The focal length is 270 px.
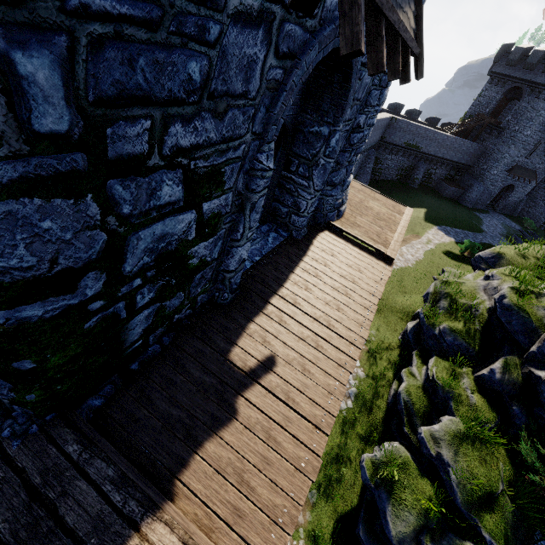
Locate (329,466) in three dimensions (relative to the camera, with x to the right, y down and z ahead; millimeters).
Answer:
(1928, 6498, 9141)

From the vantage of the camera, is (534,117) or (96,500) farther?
(534,117)

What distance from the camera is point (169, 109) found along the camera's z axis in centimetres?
219

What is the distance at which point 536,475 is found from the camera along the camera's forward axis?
23.5ft

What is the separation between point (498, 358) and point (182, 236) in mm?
11679

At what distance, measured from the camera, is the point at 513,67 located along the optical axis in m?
33.8

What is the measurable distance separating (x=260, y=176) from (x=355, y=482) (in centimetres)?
1003

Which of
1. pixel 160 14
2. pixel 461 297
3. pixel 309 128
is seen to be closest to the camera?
pixel 160 14

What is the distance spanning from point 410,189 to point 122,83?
4056cm

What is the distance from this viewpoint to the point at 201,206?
10.8ft

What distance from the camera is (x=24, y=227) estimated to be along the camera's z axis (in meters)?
1.76

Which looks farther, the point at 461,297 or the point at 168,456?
the point at 461,297

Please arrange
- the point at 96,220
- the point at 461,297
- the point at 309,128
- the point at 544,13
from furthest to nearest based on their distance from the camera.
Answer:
the point at 544,13 → the point at 461,297 → the point at 309,128 → the point at 96,220

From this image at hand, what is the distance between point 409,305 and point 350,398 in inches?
299

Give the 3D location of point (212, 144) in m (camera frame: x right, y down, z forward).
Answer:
(-0.63, -1.34, 2.86)

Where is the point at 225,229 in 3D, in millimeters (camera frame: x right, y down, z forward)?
(-721, -656, 4156)

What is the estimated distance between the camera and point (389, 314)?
15.4m

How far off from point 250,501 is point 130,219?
11.4ft

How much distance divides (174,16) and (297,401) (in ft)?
15.1

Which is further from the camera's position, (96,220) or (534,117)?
(534,117)

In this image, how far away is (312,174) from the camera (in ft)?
21.9

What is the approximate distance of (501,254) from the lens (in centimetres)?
1484

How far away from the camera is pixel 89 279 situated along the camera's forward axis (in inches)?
96.4
